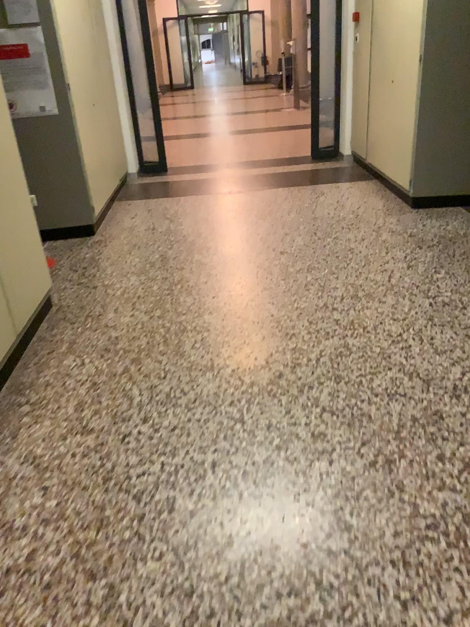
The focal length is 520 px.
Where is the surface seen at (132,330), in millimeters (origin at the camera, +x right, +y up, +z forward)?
(-558, -132, 2857)

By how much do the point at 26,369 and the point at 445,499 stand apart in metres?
1.94

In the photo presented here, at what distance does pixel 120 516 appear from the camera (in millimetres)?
1707

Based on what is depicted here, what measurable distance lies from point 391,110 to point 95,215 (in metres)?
2.71

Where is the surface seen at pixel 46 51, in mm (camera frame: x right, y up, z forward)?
(-1352, 1840, 3756)

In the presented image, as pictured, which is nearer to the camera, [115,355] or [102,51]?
[115,355]

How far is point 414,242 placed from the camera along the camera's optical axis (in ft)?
12.3

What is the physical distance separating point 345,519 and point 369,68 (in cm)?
450

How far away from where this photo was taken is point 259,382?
92.4 inches

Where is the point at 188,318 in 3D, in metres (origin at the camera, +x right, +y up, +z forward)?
(-0.26, -0.07, 2.95)

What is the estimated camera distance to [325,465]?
1.86 metres

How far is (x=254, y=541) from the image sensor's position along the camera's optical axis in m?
1.59

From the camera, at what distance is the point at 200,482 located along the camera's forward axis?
1823 millimetres

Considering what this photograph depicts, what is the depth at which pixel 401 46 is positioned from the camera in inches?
161

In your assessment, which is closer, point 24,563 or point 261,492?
point 24,563

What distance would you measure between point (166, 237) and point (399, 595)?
3284 millimetres

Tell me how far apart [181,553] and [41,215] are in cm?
327

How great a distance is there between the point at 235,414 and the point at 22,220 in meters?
1.50

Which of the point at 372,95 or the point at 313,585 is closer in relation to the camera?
the point at 313,585

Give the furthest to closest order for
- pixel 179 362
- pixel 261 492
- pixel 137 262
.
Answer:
pixel 137 262 → pixel 179 362 → pixel 261 492

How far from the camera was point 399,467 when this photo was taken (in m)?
1.82

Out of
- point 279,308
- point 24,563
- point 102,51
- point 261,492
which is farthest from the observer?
point 102,51

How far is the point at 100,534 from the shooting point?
1.65 metres
